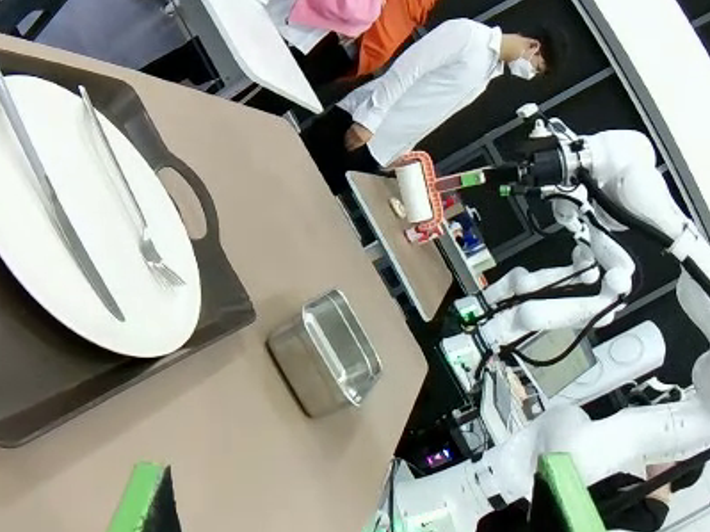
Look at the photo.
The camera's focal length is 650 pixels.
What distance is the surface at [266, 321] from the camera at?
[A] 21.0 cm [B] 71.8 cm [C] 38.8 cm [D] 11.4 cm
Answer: [B]
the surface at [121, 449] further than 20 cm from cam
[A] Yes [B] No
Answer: [A]
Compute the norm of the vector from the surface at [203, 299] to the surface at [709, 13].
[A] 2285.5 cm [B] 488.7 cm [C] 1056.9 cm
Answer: [B]
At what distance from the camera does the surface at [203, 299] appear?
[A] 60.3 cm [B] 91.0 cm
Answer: [A]
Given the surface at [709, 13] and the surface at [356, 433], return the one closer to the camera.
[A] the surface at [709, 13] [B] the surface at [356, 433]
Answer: [B]
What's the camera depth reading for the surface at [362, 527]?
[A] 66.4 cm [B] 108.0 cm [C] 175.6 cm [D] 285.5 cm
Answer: [A]
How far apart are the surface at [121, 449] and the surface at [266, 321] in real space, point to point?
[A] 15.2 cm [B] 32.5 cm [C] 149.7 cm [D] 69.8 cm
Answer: [B]
